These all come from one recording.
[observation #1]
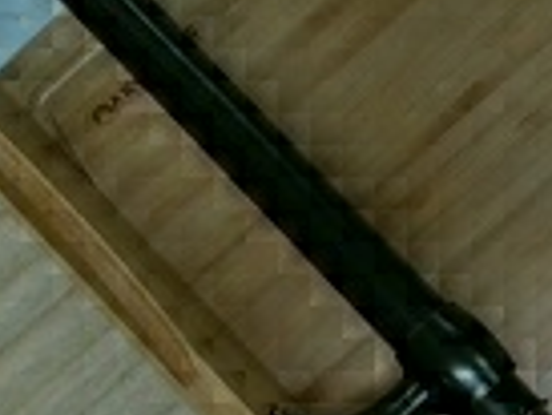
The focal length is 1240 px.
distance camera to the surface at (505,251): 44 centimeters.
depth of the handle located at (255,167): 40 centimeters.
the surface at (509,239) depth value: 44 centimeters.
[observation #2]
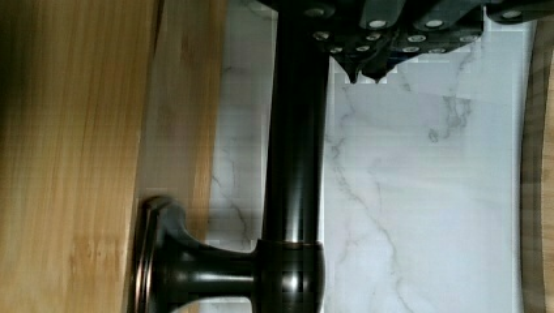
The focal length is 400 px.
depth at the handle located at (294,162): 12 centimeters.
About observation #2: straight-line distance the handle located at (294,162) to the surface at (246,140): 10 centimeters.
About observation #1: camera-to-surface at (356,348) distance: 44 centimeters.
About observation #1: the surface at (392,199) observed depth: 45 centimeters.
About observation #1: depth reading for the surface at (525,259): 44 centimeters.
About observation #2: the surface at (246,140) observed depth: 23 centimeters.
